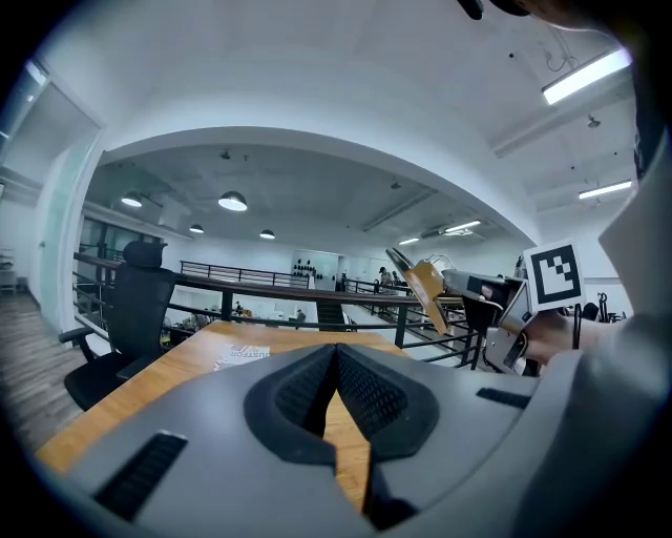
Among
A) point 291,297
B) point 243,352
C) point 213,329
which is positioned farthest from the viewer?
point 291,297

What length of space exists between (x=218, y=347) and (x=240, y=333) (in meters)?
0.182

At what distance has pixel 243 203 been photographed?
269.7 cm

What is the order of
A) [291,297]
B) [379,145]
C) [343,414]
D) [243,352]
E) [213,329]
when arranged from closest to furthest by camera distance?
[343,414], [243,352], [213,329], [291,297], [379,145]

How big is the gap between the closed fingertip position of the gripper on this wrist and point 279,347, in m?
0.692

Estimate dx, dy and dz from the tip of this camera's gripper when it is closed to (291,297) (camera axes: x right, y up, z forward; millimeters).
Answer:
(-324, -151, 939)

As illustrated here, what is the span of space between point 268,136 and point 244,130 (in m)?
0.224

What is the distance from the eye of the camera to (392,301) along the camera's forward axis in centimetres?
124.0

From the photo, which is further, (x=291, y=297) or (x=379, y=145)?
(x=379, y=145)

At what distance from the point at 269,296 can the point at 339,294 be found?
49.3cm

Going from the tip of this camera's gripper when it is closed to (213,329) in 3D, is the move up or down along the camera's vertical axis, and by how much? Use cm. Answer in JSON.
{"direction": "down", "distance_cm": 27.5}

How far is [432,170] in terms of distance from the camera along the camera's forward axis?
140.8cm

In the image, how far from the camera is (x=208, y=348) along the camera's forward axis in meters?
0.510

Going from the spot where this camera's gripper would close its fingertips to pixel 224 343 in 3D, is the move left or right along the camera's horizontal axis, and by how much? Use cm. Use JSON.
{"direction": "left", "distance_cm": 52.0}

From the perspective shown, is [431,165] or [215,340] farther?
[431,165]

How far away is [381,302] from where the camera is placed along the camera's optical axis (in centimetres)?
121.2

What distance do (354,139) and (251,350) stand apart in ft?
5.501

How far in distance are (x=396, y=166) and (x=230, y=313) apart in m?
1.964

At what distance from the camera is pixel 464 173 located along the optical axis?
5.212ft

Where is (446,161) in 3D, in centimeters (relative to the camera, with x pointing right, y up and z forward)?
(133.1, 130.5, 150.5)

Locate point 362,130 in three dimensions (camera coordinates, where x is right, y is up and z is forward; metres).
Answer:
(0.235, 1.298, 1.222)

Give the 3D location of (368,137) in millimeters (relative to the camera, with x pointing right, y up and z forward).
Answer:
(282, 1224, 1229)

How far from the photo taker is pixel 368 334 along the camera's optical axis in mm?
1019

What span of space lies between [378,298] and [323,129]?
1.516 metres

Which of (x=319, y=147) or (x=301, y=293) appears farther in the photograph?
(x=319, y=147)

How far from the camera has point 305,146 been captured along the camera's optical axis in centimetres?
125.1

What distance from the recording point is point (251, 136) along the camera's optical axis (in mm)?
1082
